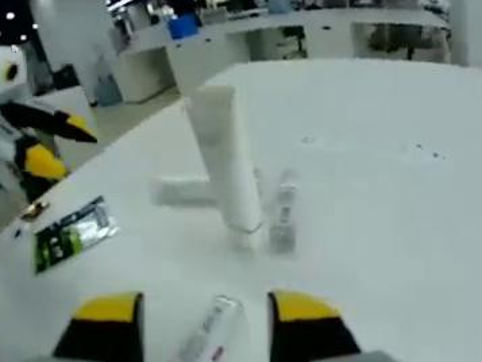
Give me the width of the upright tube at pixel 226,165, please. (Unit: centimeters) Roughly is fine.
5

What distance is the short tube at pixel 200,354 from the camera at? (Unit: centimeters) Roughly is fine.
19

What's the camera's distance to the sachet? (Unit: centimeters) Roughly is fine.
43

